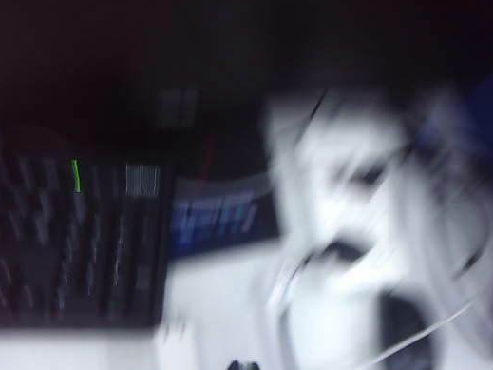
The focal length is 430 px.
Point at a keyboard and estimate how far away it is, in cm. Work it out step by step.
Location: (72, 227)
Edges: (72, 326), (73, 151)
Apparent size = √((73 - 72)² + (326 - 151)²) = 175 px
Physical size ≈ 15.3 cm
Depth = focal length × physical size / apparent size = 430 × 15.3 / 175 = 37.6 cm
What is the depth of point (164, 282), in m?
0.382
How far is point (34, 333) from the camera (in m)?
0.363
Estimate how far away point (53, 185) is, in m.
0.377
